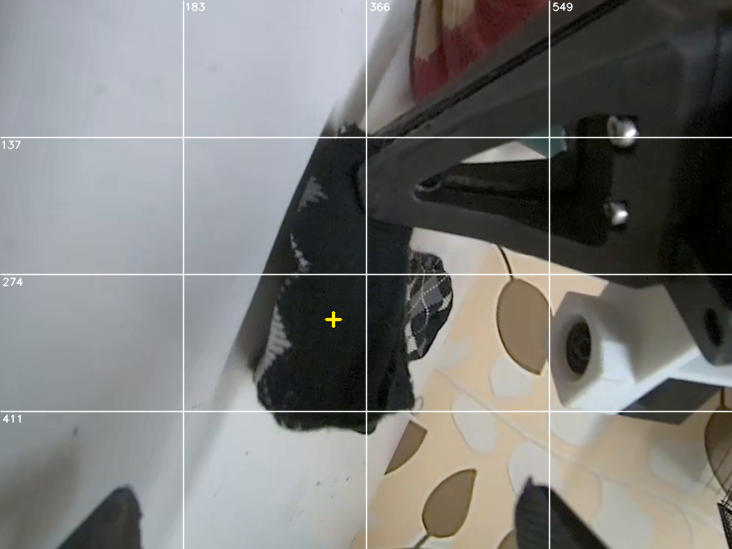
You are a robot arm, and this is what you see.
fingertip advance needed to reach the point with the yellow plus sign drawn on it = 4.9 centimeters.
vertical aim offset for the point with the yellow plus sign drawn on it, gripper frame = Up by 0.5 centimeters.
